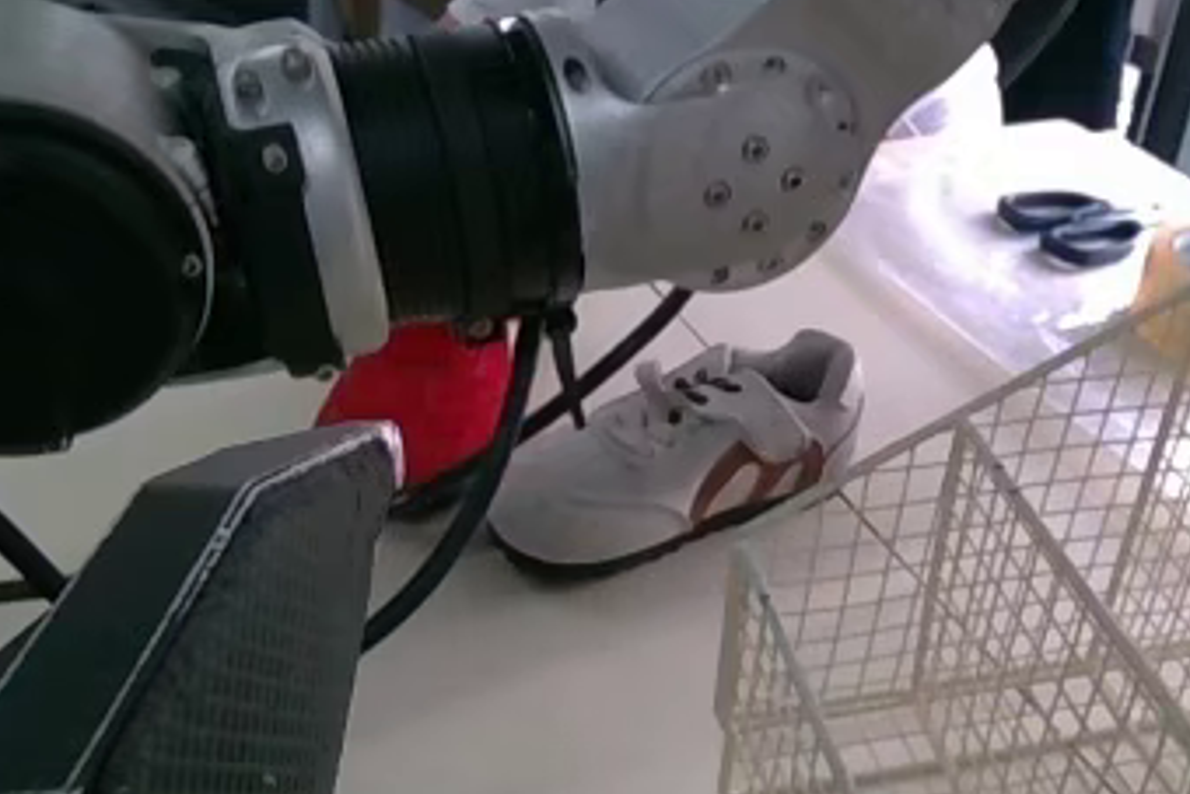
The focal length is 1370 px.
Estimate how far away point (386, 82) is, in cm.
26.0
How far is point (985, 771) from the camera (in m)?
0.425
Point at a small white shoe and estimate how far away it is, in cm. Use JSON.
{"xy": [722, 435], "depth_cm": 50.7}
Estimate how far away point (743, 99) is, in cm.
27.3
